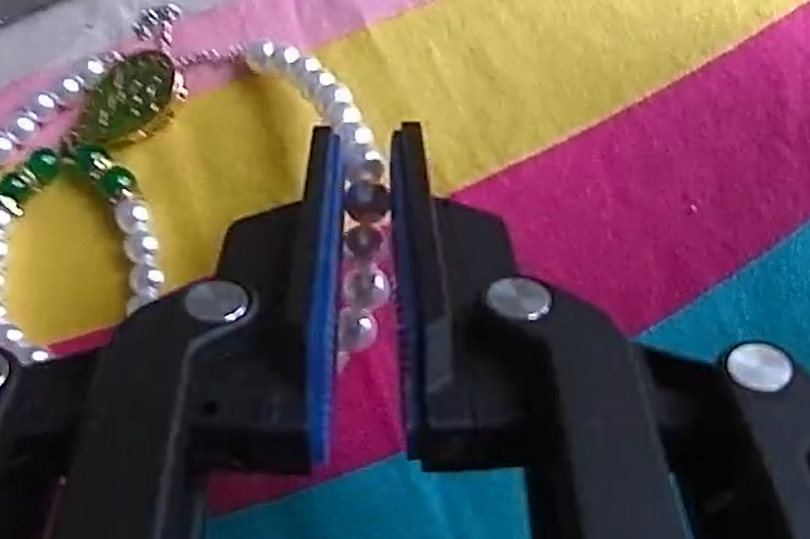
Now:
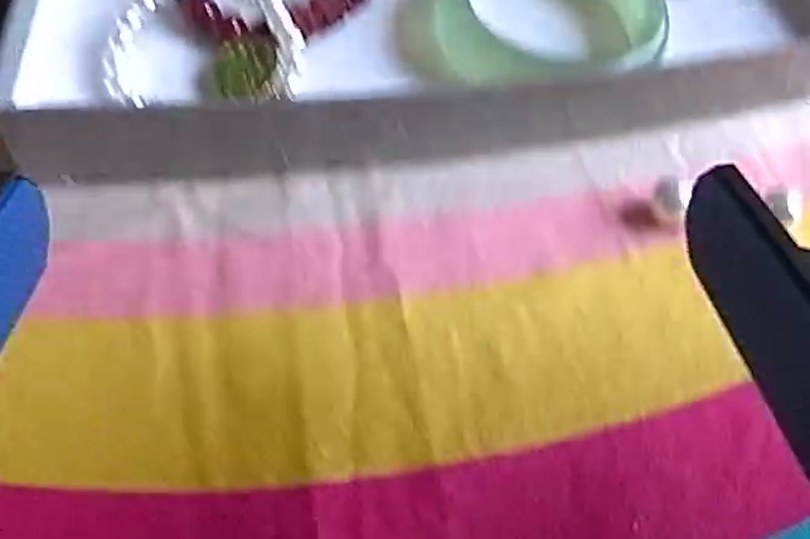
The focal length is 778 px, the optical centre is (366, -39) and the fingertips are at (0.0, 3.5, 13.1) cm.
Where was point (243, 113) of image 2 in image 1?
out of view
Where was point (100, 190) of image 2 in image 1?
[36, 20]
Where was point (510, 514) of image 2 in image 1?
[551, 225]
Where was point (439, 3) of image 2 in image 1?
out of view
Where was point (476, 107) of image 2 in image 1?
out of view
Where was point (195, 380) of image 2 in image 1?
[174, 175]
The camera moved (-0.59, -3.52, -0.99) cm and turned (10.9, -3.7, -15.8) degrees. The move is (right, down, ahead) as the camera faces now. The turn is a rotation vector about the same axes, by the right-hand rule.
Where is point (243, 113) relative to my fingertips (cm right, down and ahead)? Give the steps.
Match in image 1: out of view, so can't triangulate
Estimated depth ≈ 19.3 cm
Right of the camera = (x − centre x) × depth / focal length = (243 − 366) × 19.3 / 778 = -3.1 cm
Down from the camera = (y − centre y) × depth / focal length = (113 − (-39)) × 19.3 / 778 = 3.8 cm
Offset = (right, down, depth) − fingertips = (-3.1, 3.8, 19.3) − (0.0, 3.5, 13.1) = (-3.1, 0.3, 6.2) cm
Between the fingers? no
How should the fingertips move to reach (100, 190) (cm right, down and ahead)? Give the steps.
Match in image 1: (36, 20)
Lens distortion: too large to triangulate
Estimated depth ≈ 20.3 cm
Right of the camera ≈ -7.5 cm
Down from the camera ≈ 6.5 cm
Offset = (right, down, depth) − fingertips = (-7.5, 6.5, 20.3) − (0.0, 3.5, 13.1) = (-7.5, 3.0, 7.2) cm
Between the fingers? no
